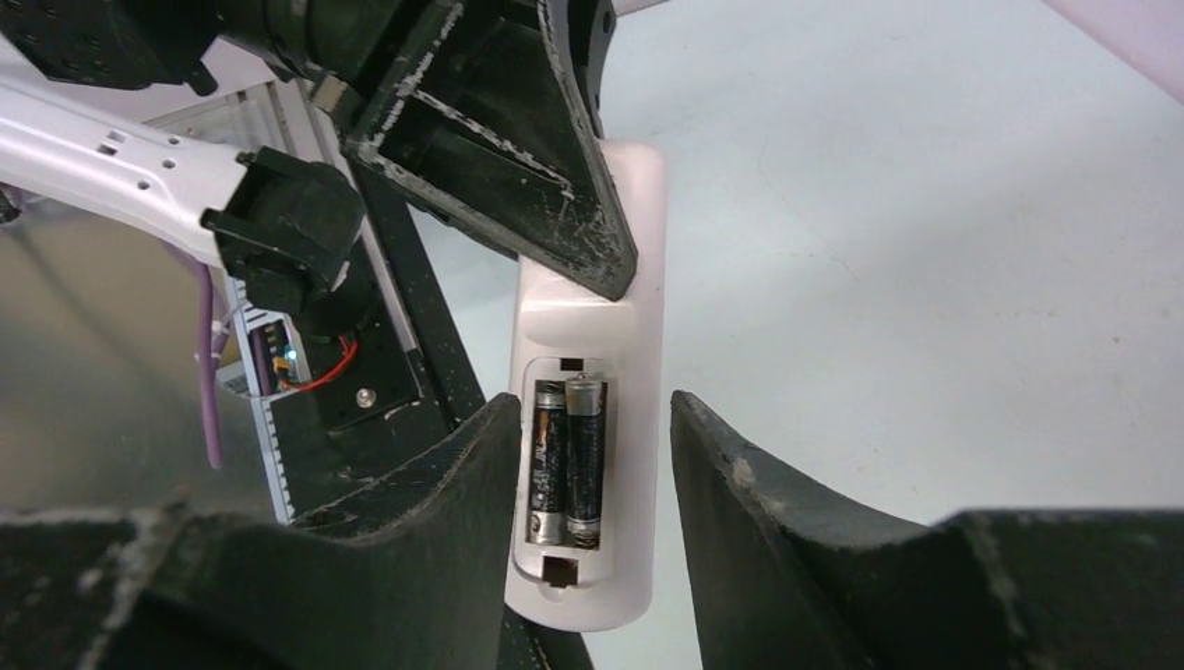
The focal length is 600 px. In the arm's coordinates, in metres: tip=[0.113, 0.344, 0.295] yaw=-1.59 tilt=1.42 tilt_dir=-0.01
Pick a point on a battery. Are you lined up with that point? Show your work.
Battery: pixel (585, 390)
Going straight down, the gripper lands at: (599, 438)
Offset right in the picture ≈ -0.003 m
Offset up in the picture ≈ 0.012 m
Picture right, in the arm's axes = (cos(yaw), sin(yaw)) = (cos(-1.59), sin(-1.59)) = (-0.019, -1.000)
Picture up, in the arm's axes = (-sin(yaw), cos(yaw)) = (1.000, -0.019)
Move = offset right × picture right + offset up × picture up = -0.003 × (-0.019, -1.000) + 0.012 × (1.000, -0.019) = (0.012, 0.003) m
Goal = tip + move = (0.113, 0.344) + (0.012, 0.003) = (0.125, 0.347) m
Length of the move = √(0.012² + 0.003²) = 0.012 m
Lined up (within 0.02 m)? 0.012 < 0.02, so yes
